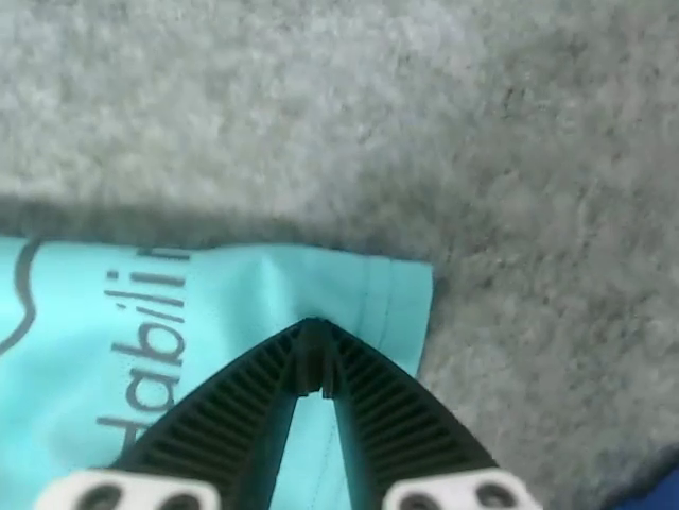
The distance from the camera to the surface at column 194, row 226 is 0.126 m.
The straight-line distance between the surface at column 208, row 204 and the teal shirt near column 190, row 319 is 0.030 m.
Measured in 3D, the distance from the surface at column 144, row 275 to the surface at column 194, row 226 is 0.017 m.
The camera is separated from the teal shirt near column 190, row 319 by 0.125 m.
